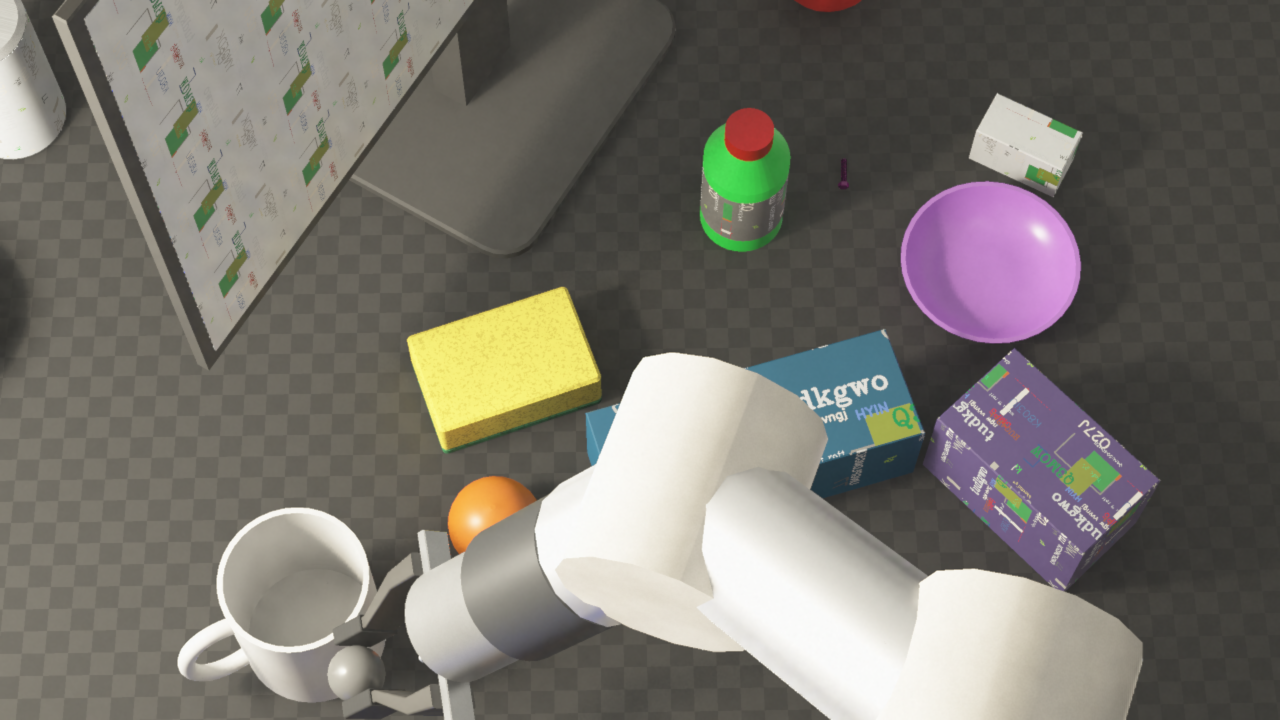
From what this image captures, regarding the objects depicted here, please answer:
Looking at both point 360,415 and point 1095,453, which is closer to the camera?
point 1095,453

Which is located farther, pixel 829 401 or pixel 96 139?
pixel 96 139

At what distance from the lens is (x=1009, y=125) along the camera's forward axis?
1.520 m

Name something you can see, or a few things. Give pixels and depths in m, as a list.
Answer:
- sponge (505, 369): 1.447 m
- bottle (744, 181): 1.447 m

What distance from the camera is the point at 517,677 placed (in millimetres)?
1410

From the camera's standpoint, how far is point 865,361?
1.421 meters

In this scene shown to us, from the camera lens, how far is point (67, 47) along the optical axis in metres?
1.031

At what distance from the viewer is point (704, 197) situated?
1493 millimetres

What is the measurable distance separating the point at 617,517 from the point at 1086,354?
21.60 inches

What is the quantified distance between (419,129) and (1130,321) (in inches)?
18.82

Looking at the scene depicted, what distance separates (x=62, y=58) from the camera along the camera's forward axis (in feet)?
5.183

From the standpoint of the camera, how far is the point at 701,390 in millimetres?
1056

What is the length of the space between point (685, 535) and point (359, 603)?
0.345 metres

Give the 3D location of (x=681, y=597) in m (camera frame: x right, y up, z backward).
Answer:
(0.018, -0.105, -1.040)

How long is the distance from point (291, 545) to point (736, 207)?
1.132 feet

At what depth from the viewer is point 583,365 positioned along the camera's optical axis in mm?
1449

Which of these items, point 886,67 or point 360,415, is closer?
point 360,415

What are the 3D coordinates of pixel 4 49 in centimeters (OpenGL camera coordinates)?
(-39.0, 19.0, -144.3)
